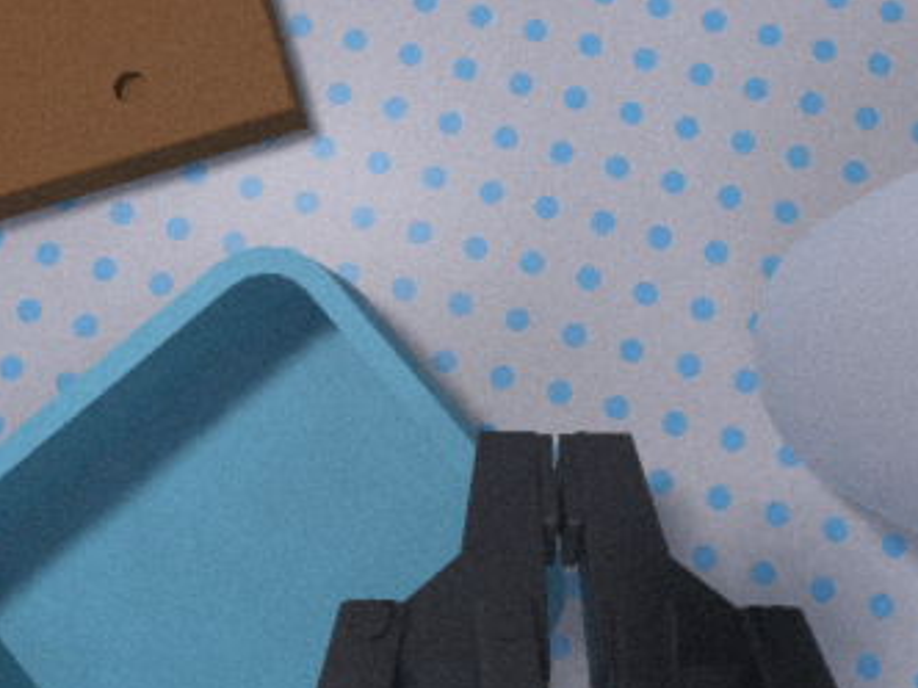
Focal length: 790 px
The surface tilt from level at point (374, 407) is 0°.
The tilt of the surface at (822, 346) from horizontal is 89°.
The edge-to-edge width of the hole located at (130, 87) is 0.7 cm.
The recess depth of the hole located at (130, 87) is 0.4 cm.
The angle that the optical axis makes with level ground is 88°.
